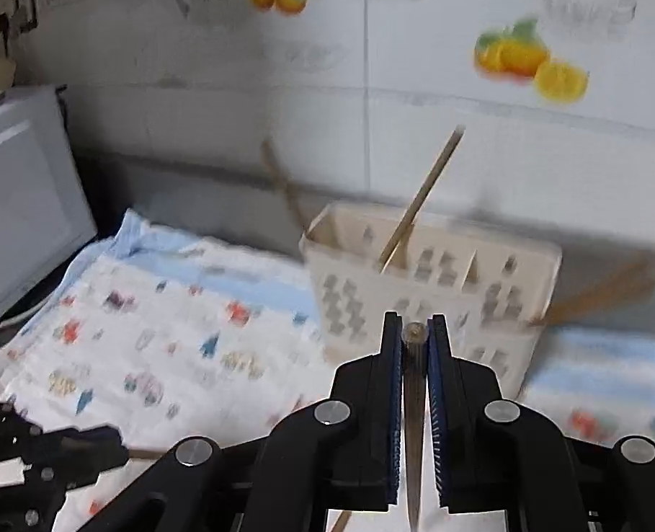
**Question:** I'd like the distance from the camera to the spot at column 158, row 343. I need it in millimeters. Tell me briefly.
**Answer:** From the lens, the spot at column 158, row 343 is about 467 mm away.

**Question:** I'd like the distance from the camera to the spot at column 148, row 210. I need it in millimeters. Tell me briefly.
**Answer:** From the lens, the spot at column 148, row 210 is about 616 mm away.

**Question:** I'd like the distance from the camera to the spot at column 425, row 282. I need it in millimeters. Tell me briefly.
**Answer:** From the lens, the spot at column 425, row 282 is about 305 mm away.

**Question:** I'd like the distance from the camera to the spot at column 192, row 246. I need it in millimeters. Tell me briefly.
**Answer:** From the lens, the spot at column 192, row 246 is about 567 mm away.

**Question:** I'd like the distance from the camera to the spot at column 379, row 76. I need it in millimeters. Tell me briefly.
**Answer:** From the lens, the spot at column 379, row 76 is about 378 mm away.

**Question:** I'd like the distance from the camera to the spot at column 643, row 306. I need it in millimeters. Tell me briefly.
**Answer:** From the lens, the spot at column 643, row 306 is about 366 mm away.

